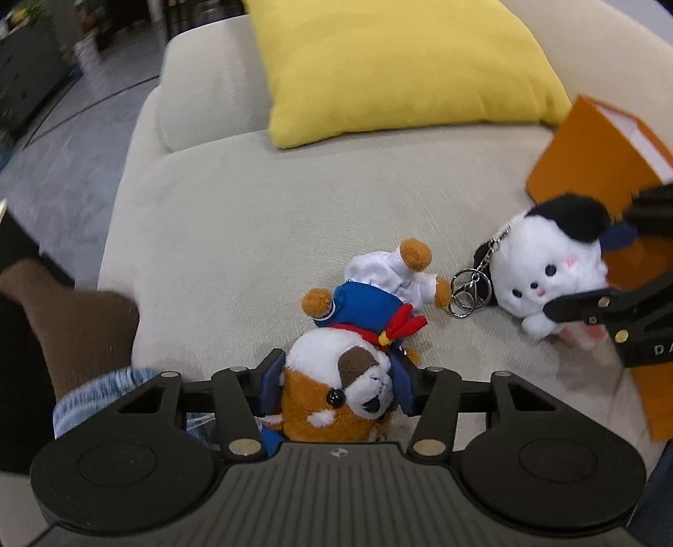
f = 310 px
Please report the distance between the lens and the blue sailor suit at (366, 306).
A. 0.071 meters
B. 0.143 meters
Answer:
B. 0.143 meters
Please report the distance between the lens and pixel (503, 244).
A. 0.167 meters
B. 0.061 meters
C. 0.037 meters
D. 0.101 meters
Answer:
A. 0.167 meters
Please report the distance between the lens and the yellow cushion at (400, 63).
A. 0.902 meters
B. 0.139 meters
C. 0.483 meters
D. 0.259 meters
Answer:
D. 0.259 meters
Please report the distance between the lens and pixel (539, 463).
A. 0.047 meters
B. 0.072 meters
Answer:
A. 0.047 meters
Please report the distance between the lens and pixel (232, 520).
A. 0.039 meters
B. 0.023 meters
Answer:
A. 0.039 meters
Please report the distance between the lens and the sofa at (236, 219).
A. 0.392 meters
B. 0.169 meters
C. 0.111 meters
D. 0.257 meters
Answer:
D. 0.257 meters
